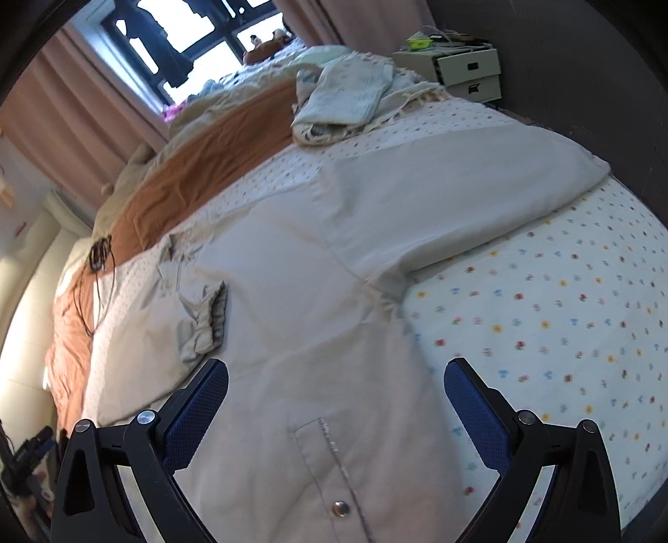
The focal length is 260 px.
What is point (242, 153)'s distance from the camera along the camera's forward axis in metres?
0.687

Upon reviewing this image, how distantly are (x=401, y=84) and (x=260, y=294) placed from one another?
2.082ft

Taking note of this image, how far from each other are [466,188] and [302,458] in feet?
1.150

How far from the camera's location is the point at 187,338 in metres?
0.325

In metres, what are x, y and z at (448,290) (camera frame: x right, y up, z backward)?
(0.107, -0.016, -0.231)

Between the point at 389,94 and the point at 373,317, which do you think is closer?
the point at 373,317

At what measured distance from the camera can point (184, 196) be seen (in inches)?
27.27

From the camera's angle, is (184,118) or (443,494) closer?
(443,494)

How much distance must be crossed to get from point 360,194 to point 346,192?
0.026 meters

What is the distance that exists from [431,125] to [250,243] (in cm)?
39.0

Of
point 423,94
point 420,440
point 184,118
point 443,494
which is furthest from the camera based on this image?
point 184,118

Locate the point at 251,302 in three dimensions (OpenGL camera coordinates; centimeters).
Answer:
(-11.0, -4.1, -33.9)

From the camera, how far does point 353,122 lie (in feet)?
1.550

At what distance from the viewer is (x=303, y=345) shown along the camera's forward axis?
0.262 metres

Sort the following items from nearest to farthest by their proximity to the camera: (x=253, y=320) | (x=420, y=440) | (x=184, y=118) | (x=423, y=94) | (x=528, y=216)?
(x=420, y=440), (x=528, y=216), (x=253, y=320), (x=423, y=94), (x=184, y=118)

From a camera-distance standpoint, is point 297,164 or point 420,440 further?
point 297,164

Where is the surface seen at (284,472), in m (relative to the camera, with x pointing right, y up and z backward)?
(-0.045, -0.178, -0.183)

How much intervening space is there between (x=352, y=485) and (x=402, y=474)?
0.141 feet

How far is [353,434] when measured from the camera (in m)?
0.187

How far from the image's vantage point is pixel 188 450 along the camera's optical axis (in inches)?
2.41

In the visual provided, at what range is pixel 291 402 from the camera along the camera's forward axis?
0.741 feet

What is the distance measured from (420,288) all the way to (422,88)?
514mm

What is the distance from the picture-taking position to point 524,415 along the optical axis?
0.189 feet
